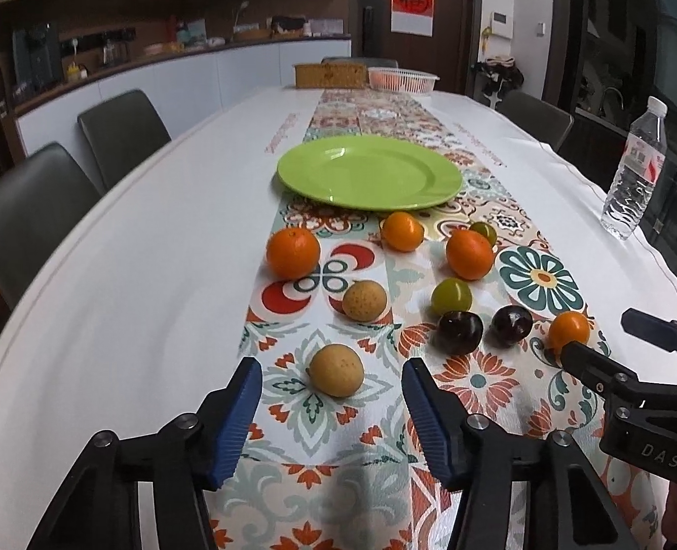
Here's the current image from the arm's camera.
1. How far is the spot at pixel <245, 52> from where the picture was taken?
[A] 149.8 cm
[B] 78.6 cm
[A]
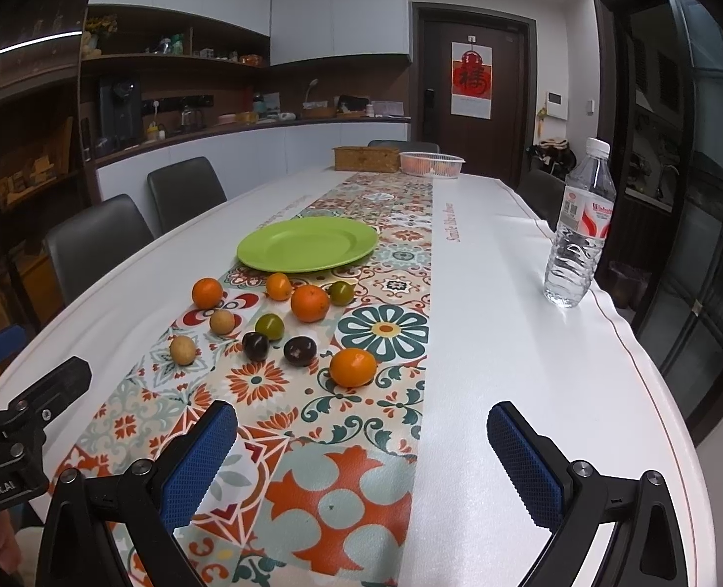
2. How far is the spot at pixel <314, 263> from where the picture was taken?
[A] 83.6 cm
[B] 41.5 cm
[B]
